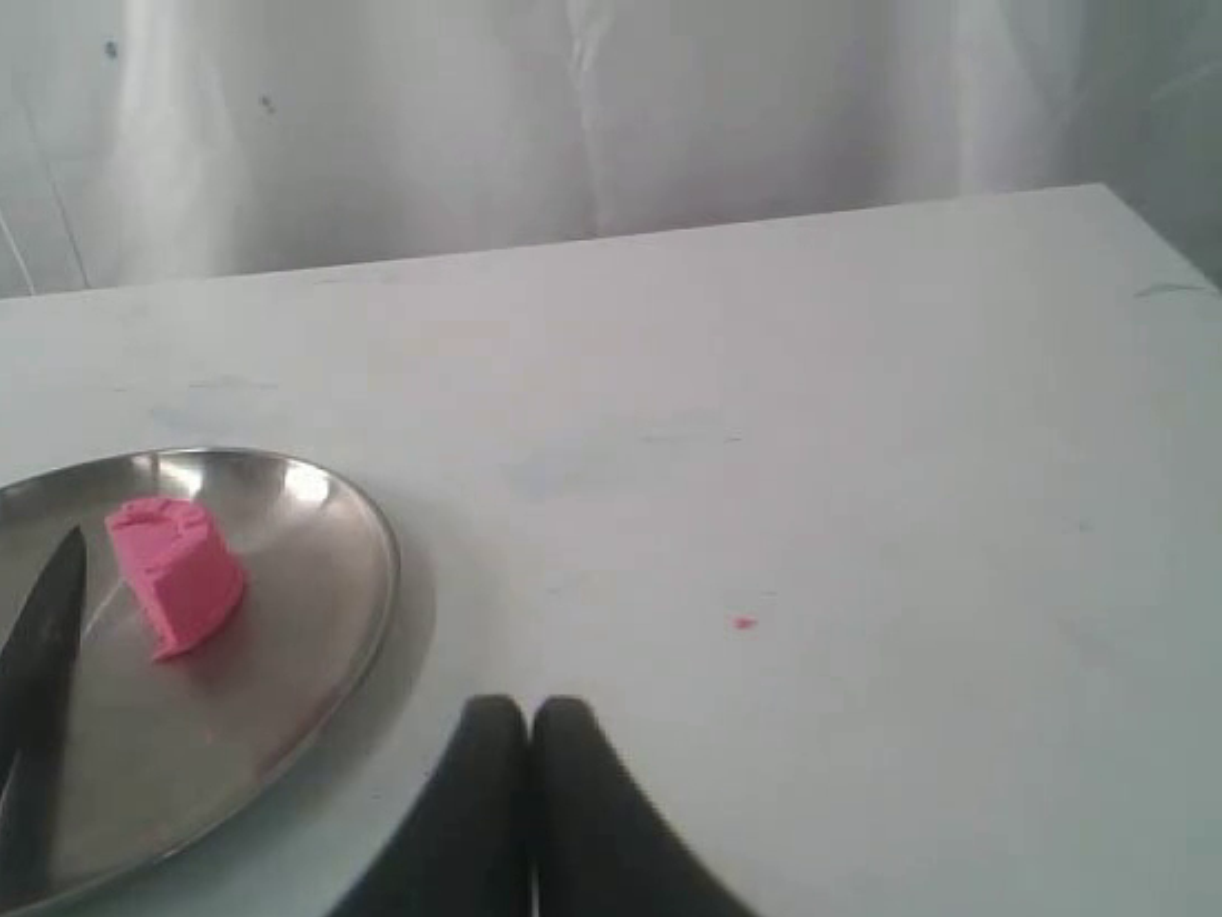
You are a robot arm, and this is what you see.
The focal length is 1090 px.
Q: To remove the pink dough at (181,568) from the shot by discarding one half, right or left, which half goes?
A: left
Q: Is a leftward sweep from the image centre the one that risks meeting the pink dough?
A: yes
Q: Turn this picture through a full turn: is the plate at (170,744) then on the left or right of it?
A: left
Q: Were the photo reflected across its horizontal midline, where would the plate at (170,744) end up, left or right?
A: left
